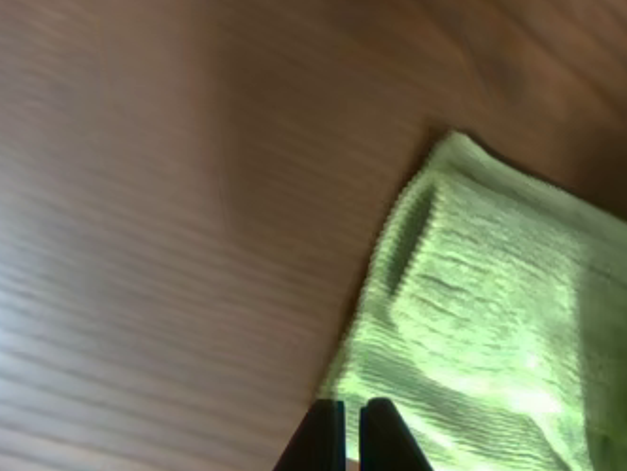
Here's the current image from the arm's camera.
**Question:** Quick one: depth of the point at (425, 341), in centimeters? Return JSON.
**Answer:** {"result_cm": 22.3}

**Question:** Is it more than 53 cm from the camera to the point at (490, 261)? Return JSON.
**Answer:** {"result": false}

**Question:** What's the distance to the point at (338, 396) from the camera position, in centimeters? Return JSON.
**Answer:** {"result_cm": 21.8}

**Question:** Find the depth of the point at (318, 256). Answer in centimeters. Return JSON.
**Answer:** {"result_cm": 20.5}

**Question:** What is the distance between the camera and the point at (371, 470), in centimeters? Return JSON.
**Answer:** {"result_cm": 7.1}

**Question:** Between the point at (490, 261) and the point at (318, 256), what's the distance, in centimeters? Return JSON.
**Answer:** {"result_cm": 6.5}

